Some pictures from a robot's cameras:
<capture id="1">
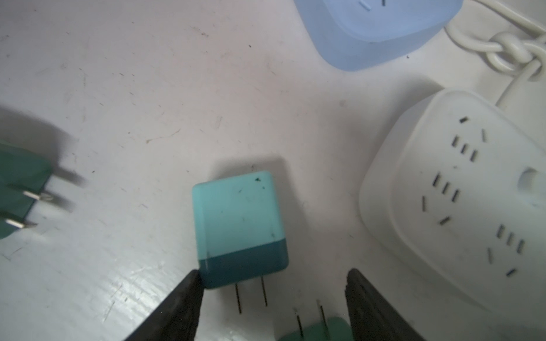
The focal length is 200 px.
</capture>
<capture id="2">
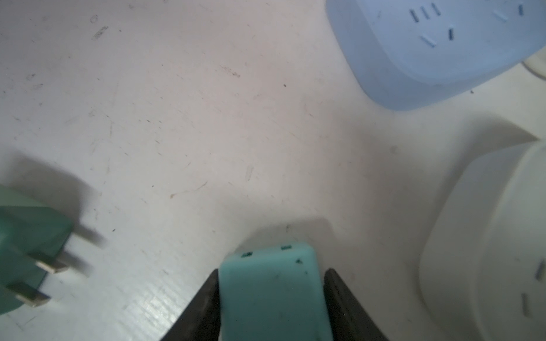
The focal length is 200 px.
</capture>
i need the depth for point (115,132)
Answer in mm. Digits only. 110
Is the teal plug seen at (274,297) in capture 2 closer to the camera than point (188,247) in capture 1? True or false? true
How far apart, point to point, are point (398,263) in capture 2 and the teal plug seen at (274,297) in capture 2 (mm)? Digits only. 70
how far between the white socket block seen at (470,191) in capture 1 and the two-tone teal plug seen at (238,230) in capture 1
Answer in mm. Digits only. 121
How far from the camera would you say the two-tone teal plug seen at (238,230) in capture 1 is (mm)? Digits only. 93
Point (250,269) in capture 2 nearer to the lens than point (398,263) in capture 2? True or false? true
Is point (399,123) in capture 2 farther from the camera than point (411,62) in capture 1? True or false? false
